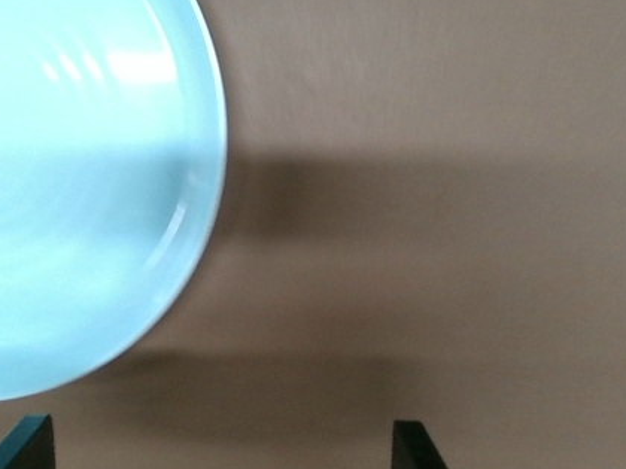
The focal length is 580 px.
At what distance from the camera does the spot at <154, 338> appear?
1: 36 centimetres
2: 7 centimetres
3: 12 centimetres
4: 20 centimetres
4

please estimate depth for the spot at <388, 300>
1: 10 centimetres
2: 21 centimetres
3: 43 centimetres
2

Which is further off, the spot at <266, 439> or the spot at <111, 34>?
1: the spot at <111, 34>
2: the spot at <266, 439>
2

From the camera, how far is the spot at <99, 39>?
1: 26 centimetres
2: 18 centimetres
2

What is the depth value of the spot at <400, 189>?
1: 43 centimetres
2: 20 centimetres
2

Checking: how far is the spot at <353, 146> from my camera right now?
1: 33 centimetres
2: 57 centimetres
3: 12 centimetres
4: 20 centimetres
4

